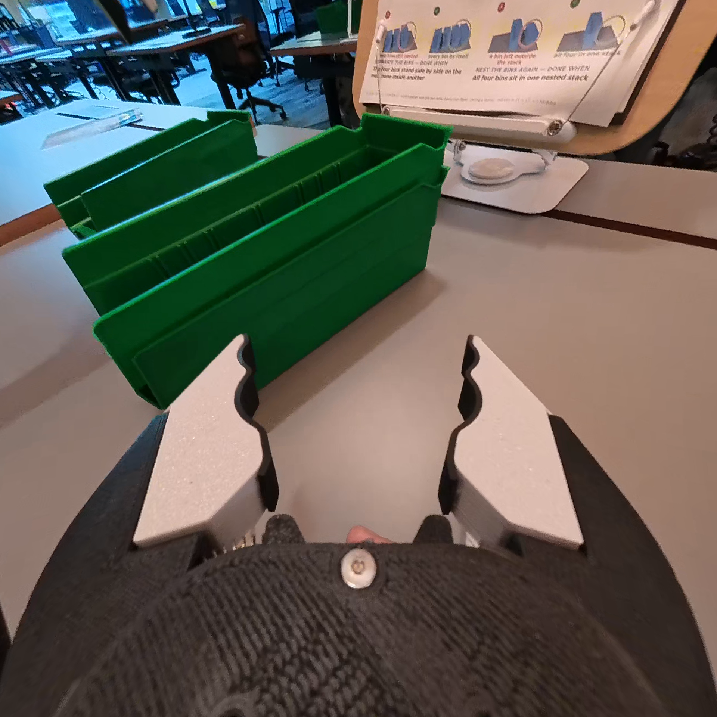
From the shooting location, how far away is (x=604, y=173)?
414 millimetres

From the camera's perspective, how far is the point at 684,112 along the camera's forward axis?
194.3 cm

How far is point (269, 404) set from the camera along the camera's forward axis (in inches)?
10.20

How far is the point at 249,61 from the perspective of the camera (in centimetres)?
283.0

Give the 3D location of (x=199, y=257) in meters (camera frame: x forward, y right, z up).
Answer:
(0.250, -0.132, 0.084)

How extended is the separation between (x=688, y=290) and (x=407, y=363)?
0.868ft

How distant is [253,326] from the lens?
0.713 ft

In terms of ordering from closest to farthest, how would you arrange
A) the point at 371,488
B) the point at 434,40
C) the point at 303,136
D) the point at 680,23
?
the point at 371,488 < the point at 680,23 < the point at 434,40 < the point at 303,136

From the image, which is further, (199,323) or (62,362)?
(62,362)

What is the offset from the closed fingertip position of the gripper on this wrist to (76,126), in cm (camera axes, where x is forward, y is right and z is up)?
(82.0, -91.3, 73.7)

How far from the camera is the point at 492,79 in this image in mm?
299

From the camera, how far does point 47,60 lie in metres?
3.66

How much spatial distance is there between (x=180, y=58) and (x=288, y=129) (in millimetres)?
3006

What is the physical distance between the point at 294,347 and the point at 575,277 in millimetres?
286

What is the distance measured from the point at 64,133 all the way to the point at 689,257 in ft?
5.01

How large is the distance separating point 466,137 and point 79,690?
0.44m

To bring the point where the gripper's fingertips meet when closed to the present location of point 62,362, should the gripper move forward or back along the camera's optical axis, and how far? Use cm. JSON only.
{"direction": "forward", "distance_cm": 17.2}

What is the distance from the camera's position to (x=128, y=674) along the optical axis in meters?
0.04

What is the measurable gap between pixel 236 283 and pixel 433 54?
351 millimetres

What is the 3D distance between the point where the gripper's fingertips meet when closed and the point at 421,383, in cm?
11.8

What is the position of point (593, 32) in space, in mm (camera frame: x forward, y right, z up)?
(254, 198, 275)

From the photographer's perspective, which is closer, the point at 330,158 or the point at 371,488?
the point at 371,488

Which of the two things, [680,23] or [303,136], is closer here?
[680,23]

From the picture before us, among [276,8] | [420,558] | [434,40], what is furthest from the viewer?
[276,8]

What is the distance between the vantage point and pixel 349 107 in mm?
2321

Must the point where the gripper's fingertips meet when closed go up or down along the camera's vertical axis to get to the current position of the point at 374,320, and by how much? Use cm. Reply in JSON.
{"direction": "up", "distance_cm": 2.4}

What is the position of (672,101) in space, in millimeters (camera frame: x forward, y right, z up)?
(245, 255, 209)
